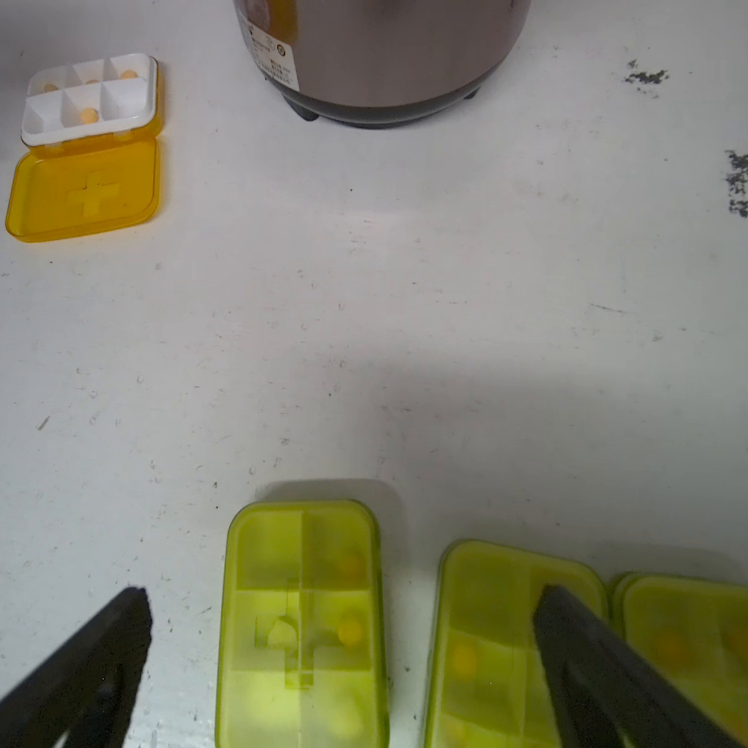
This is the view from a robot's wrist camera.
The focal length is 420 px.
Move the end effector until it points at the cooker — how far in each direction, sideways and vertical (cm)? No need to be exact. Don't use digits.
Right by two centimetres and up by thirteen centimetres.
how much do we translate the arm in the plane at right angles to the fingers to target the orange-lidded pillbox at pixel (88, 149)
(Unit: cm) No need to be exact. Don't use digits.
Left by eighteen centimetres and up by nine centimetres.
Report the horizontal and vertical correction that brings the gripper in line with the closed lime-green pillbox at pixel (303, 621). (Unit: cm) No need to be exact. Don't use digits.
Left by two centimetres and down by eight centimetres.
